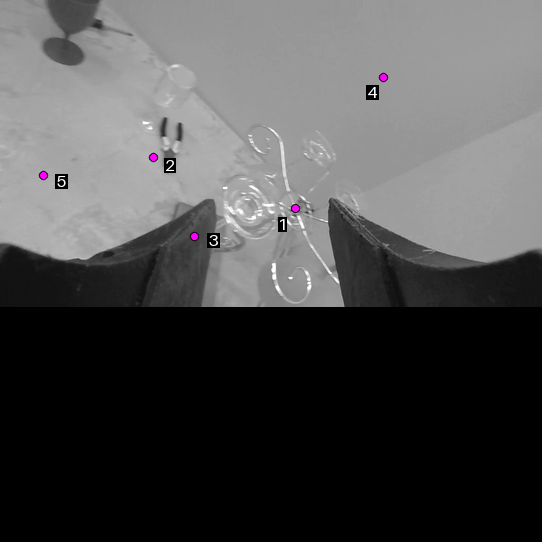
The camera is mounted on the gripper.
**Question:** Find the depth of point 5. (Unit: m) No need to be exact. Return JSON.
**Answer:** {"estimate_m": 0.48}

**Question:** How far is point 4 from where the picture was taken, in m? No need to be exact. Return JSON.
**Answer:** {"estimate_m": 0.61}

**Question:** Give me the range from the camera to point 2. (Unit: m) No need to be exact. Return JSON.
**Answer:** {"estimate_m": 0.63}

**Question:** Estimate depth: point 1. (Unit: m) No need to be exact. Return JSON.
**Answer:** {"estimate_m": 0.38}

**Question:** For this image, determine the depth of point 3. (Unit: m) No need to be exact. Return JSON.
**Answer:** {"estimate_m": 0.10}

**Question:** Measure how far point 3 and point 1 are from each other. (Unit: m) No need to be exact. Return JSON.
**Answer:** {"estimate_m": 0.29}

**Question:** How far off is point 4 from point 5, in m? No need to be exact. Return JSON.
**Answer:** {"estimate_m": 0.69}

